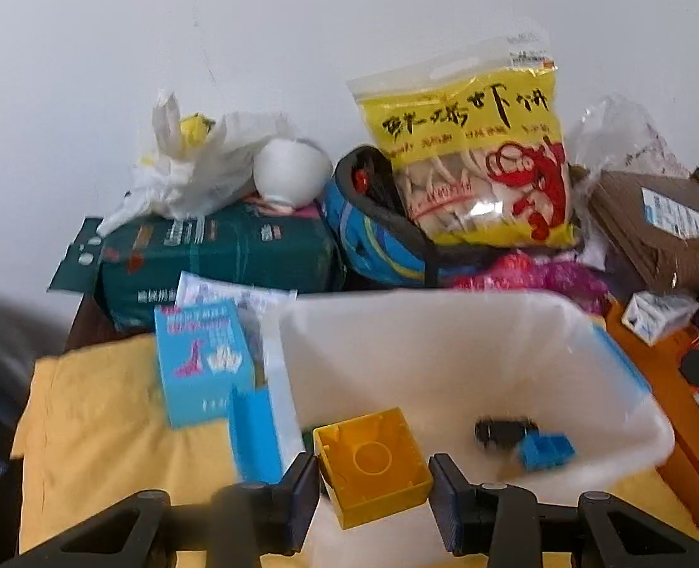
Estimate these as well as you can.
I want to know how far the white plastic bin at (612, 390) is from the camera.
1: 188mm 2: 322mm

2

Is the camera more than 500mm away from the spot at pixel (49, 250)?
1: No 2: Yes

2

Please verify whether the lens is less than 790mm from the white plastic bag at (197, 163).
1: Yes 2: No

1

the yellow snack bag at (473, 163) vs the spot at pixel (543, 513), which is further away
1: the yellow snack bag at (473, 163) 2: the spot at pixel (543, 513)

1

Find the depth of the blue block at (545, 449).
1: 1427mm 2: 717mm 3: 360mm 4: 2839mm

3

